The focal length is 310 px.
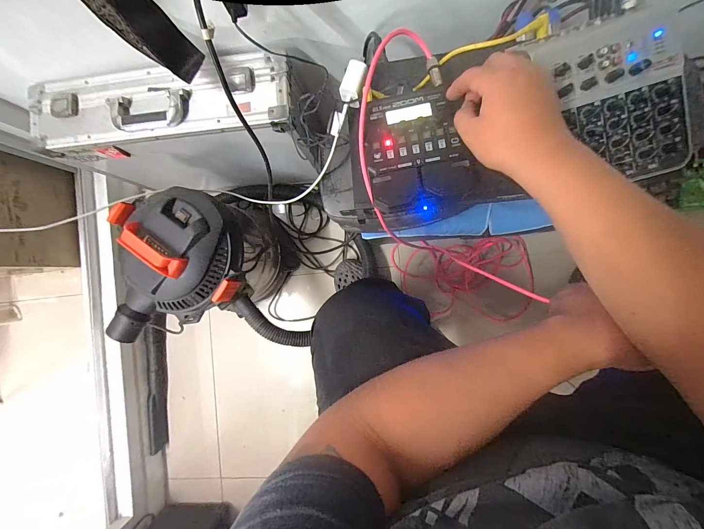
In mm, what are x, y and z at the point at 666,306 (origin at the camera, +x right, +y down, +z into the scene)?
(258, 34, 253)

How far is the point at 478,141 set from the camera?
12.74 inches

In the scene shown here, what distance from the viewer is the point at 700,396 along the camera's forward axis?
0.248 m

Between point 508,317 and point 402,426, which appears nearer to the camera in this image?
point 402,426

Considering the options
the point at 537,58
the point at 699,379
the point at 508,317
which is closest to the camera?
the point at 699,379

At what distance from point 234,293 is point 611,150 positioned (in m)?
0.656

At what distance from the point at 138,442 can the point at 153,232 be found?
0.706m

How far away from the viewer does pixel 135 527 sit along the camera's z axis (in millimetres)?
839

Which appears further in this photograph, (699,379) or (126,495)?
(126,495)

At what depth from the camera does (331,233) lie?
0.924 meters

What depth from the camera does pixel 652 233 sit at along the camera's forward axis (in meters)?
0.254

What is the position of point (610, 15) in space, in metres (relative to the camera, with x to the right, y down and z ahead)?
(0.312, -0.300, 0.372)

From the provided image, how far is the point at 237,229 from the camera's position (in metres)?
0.633

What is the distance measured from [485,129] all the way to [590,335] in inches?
9.01

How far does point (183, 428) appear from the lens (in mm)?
971

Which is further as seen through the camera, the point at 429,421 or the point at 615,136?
the point at 615,136

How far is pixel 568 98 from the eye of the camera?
37.3 centimetres

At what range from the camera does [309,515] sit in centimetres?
20.2

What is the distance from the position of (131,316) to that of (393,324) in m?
0.568

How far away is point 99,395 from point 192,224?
2.124 feet

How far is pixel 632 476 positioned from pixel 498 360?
0.411 ft

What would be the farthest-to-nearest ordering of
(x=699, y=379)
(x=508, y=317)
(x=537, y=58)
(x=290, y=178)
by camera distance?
(x=290, y=178)
(x=508, y=317)
(x=537, y=58)
(x=699, y=379)

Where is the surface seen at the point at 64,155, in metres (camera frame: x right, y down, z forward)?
(-0.593, -0.225, 0.636)
